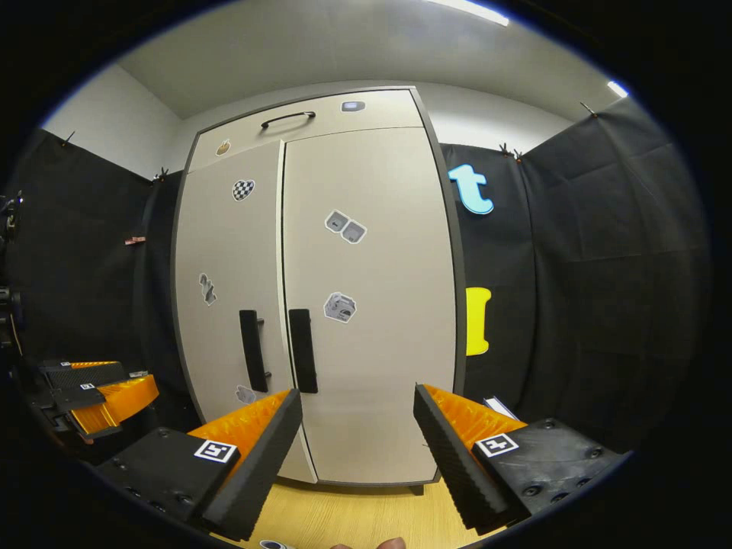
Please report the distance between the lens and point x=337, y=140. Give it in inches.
13.9 in.
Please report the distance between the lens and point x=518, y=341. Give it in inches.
33.4 in.
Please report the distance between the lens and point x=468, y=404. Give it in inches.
4.1 in.
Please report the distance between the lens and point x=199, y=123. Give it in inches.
35.9 in.
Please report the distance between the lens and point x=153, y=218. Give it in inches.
26.7 in.
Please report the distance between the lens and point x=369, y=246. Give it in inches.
13.0 in.
